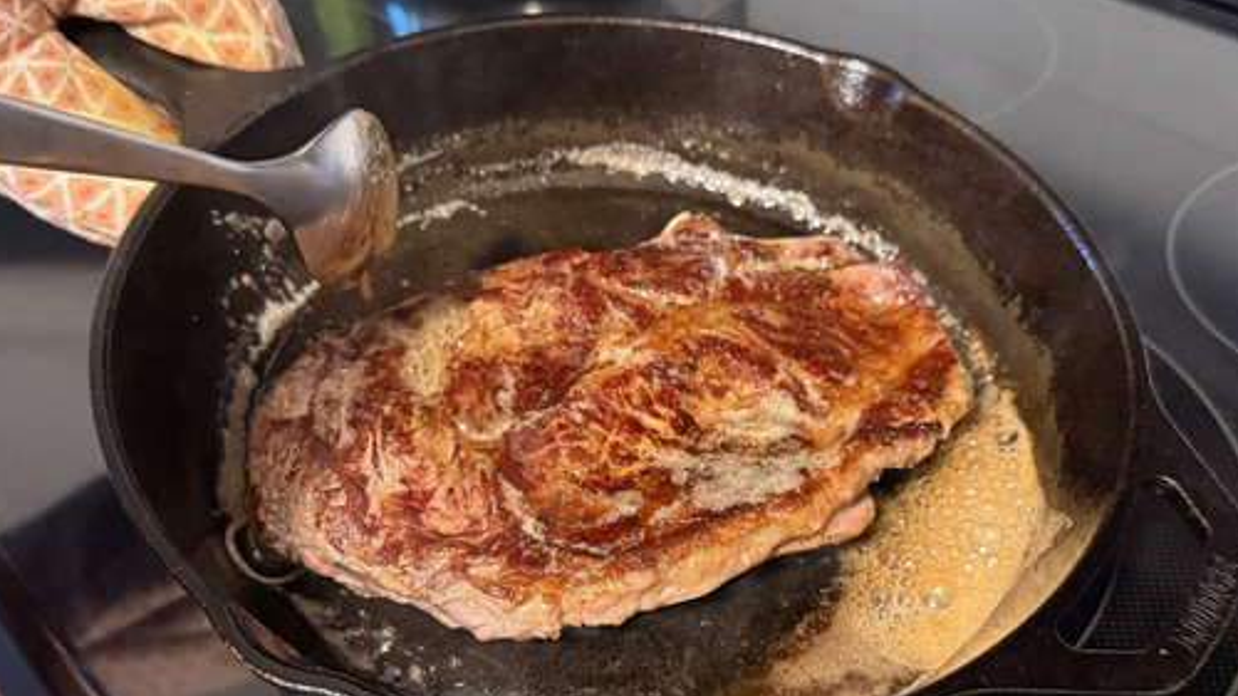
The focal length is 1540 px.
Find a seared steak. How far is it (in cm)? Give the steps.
Location: (600, 429)
Opposite edges: (248, 499), (952, 355)
Apparent size = sqrt((952 - 248)^2 + (499 - 355)^2) = 719 px
Real size ≈ 19.6 cm
Depth = focal length * real size / apparent size = 1540 * 19.6 / 719 = 42.0 cm
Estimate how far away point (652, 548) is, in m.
0.389
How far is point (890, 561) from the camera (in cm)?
40.4
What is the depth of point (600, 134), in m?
0.537
